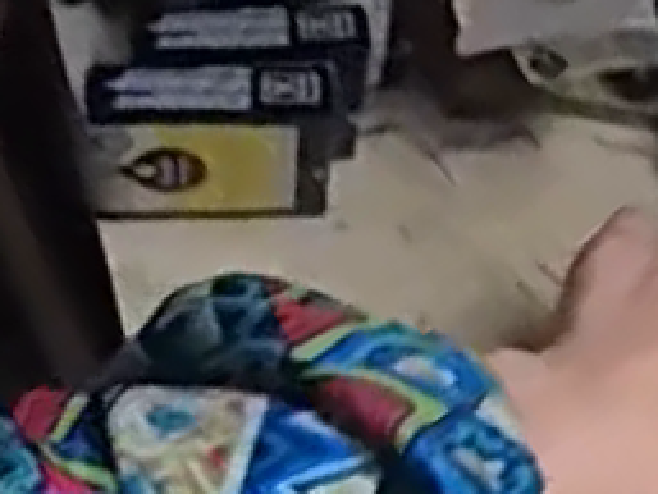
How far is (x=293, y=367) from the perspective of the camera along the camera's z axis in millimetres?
365

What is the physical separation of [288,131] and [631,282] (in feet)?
0.383

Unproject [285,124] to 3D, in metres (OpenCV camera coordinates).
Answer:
(-0.013, -0.036, 0.487)

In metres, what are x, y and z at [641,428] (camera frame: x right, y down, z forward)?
(0.069, 0.040, 0.383)

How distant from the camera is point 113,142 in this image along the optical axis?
19.20 inches

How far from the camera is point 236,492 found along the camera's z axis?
1.114 feet

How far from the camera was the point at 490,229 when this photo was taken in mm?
537

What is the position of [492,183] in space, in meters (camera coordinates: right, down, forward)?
(0.052, -0.021, 0.543)

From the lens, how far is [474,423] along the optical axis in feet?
1.165

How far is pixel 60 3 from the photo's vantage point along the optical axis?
0.578 meters

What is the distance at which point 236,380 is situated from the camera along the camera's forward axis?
373mm

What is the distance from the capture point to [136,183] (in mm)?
506

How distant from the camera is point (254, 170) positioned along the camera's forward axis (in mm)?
503
